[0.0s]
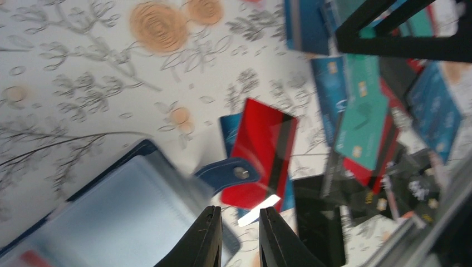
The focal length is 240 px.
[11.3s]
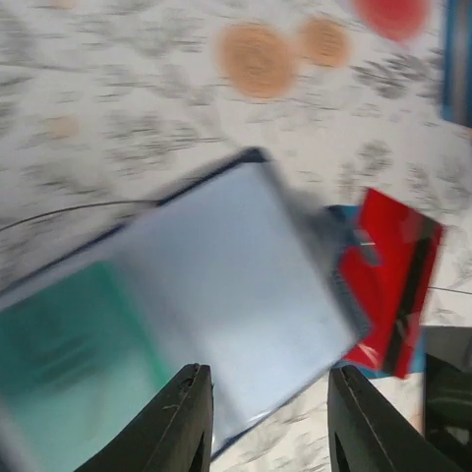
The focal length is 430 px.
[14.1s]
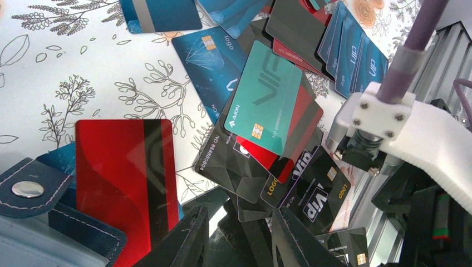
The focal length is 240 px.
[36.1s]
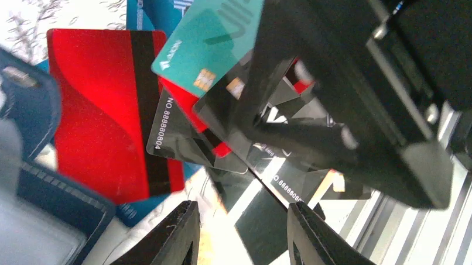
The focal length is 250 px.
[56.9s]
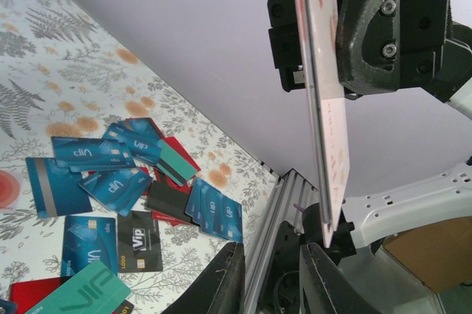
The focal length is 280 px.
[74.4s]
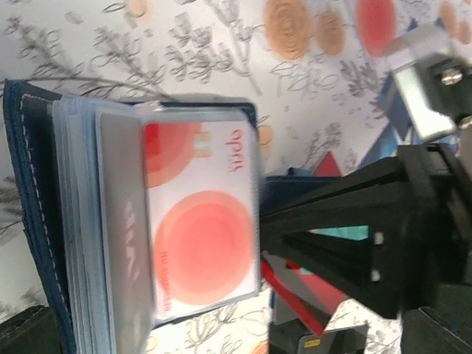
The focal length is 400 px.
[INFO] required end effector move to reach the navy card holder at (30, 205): Left 5 cm; up 3 cm; forward 1 cm.
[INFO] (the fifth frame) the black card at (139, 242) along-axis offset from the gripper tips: 20 cm.
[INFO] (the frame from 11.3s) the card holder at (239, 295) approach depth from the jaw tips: 8 cm.
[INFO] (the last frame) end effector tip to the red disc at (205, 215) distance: 9 cm.
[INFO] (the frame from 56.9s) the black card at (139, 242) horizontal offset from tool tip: Left 17 cm.
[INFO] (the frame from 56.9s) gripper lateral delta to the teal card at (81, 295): Left 19 cm.
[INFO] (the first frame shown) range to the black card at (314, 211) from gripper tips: 14 cm.
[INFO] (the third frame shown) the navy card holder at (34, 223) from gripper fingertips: 10 cm.
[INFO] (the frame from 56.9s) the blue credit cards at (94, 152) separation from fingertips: 39 cm.
